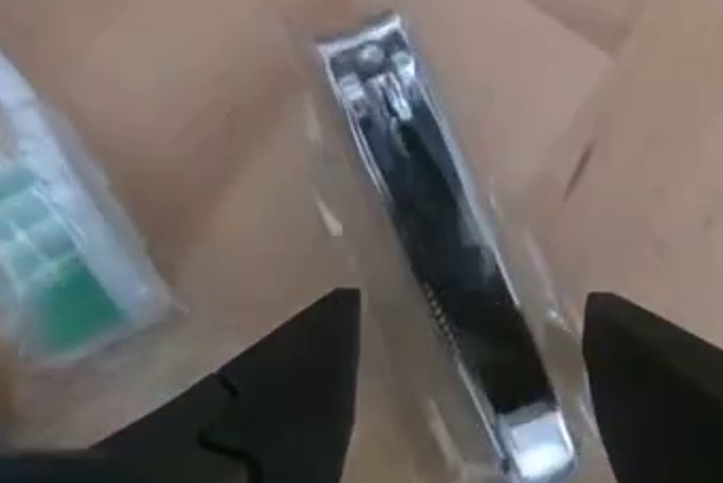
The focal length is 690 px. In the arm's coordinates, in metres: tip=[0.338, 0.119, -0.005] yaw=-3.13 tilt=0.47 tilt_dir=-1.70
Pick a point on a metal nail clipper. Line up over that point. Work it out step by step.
Metal nail clipper: pixel (439, 267)
Spot straight below the gripper: (485, 314)
Offset right in the image ~ -0.007 m
Offset up in the image ~ 0.007 m
Image right, in the arm's axes = (cos(yaw), sin(yaw)) = (cos(-3.13), sin(-3.13)) = (-1.000, -0.012)
Image up, in the arm's axes = (-sin(yaw), cos(yaw)) = (0.012, -1.000)
Move = offset right * image right + offset up * image up = -0.007 * (-1.000, -0.012) + 0.007 * (0.012, -1.000) = (0.007, -0.007) m
New position = tip + move = (0.338, 0.119) + (0.007, -0.007) = (0.345, 0.112) m
Length of the move = sqrt(0.007**2 + (-0.007)**2) = 0.010 m
Lined up already (within 0.02 m)? 0.010 < 0.02, so yes
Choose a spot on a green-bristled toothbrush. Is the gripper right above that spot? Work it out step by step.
Green-bristled toothbrush: pixel (5, 173)
Spot straight below the gripper: (485, 314)
Offset right in the image ~ -0.073 m
Offset up in the image ~ 0.021 m
Image right, in the arm's axes = (cos(yaw), sin(yaw)) = (cos(-3.13), sin(-3.13)) = (-1.000, -0.012)
Image up, in the arm's axes = (-sin(yaw), cos(yaw)) = (0.012, -1.000)
Move = offset right * image right + offset up * image up = -0.073 * (-1.000, -0.012) + 0.021 * (0.012, -1.000) = (0.073, -0.020) m
New position = tip + move = (0.338, 0.119) + (0.073, -0.020) = (0.411, 0.099) m
Length of the move = sqrt(0.073**2 + (-0.020)**2) = 0.076 m
Lined up (within 0.02 m)? 0.076 >= 0.02, so no
